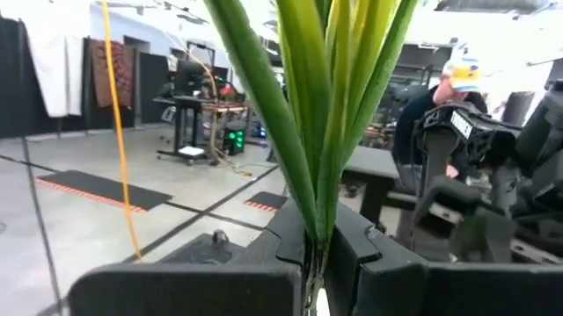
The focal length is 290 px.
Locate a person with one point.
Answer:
(413, 125)

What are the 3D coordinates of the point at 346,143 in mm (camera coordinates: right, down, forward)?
(17, -5, 78)

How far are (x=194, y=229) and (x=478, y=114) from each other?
254.3 cm

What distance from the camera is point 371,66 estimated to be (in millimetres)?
77

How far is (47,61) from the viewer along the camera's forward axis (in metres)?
4.41

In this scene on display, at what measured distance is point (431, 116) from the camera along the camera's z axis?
0.56 meters

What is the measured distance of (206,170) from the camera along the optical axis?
4.33m

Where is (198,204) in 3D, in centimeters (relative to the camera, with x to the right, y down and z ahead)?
(-94.3, 47.9, 314.2)

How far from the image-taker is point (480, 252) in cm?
23.8

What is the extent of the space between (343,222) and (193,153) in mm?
4851

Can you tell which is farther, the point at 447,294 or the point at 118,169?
the point at 118,169

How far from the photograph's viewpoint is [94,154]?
14.400 ft

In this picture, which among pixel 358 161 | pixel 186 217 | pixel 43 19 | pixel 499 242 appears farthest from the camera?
pixel 43 19

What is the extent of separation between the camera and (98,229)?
7.928 ft

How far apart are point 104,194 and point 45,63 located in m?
2.88

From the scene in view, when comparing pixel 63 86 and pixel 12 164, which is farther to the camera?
pixel 63 86

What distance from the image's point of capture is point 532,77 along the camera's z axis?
4309 millimetres

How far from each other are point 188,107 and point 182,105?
99 mm
